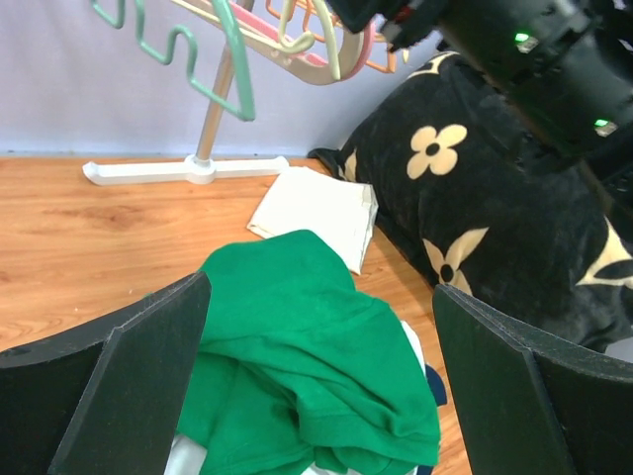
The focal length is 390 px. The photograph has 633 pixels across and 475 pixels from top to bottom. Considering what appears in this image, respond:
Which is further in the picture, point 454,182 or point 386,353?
point 454,182

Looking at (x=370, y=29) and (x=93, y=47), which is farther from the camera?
(x=93, y=47)

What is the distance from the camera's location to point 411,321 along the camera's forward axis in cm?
65.0

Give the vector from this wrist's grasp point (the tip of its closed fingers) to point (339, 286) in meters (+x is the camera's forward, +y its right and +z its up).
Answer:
(0.134, 0.013, -0.015)

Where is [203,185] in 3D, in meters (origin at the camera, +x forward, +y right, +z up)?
(0.706, -0.218, 0.102)

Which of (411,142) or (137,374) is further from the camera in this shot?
(411,142)

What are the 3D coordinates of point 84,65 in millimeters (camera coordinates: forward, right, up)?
(583, -364, 268)

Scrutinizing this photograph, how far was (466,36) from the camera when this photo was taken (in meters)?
0.195

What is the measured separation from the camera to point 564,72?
0.603 ft

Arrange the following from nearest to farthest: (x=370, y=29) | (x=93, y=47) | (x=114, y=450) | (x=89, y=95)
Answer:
(x=114, y=450) → (x=370, y=29) → (x=93, y=47) → (x=89, y=95)

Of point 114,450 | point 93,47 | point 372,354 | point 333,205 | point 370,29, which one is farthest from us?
point 333,205

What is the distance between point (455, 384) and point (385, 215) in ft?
2.218

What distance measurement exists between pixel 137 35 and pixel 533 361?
0.670m

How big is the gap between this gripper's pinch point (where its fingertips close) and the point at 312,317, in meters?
0.108

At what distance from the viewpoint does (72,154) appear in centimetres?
65.9

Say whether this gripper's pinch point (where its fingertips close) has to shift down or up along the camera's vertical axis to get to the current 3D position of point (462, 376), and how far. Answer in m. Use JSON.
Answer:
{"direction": "down", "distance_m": 0.023}

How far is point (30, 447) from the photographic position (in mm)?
64

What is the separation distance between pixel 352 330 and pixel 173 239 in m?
0.424

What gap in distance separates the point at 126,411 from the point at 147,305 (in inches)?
1.12

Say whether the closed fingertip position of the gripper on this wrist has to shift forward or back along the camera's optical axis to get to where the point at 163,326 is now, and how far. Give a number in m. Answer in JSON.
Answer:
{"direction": "back", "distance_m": 0.041}

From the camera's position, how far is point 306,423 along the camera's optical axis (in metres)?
0.236

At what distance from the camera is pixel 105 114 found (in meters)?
0.649

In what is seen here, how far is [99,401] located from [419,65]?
955mm

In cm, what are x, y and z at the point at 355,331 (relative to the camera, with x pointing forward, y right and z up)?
(26.0, 2.2, -6.0)

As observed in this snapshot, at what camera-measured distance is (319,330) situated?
0.816 ft

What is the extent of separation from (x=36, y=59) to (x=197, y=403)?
1.868 feet

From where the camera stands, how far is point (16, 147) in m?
0.619
